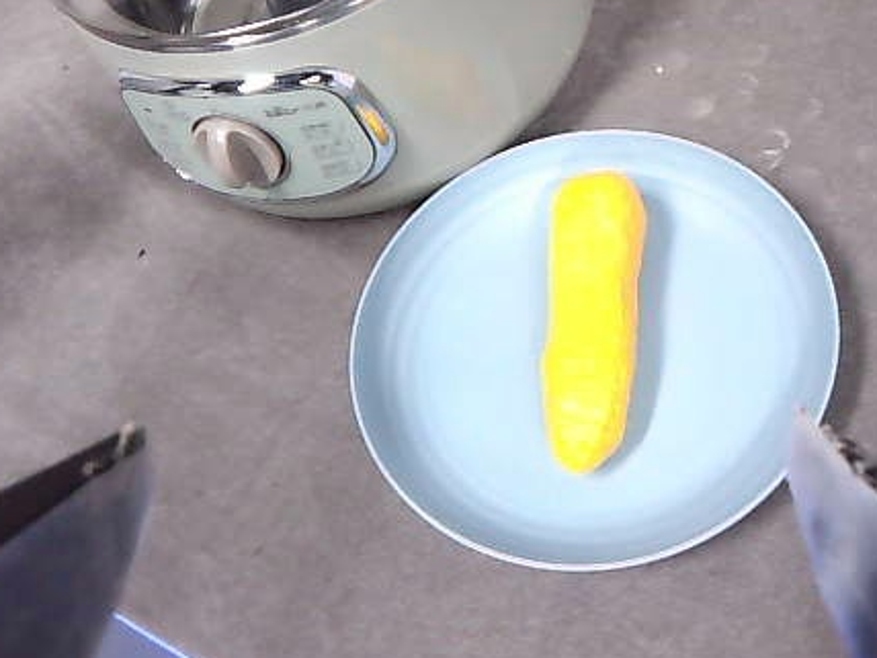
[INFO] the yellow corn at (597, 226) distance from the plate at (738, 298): 67 mm
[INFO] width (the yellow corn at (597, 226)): 35 mm
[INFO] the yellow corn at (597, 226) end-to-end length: 128 mm
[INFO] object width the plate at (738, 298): 200 mm
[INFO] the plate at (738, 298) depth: 389 mm
